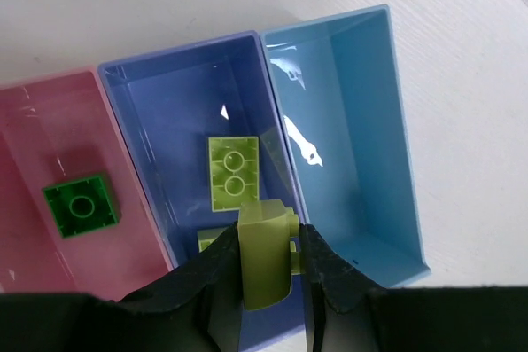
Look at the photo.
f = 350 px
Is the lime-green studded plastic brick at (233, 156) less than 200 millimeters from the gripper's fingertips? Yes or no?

yes

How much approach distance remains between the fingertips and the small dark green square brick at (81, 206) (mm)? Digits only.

40

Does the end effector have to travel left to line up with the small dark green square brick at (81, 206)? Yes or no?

yes

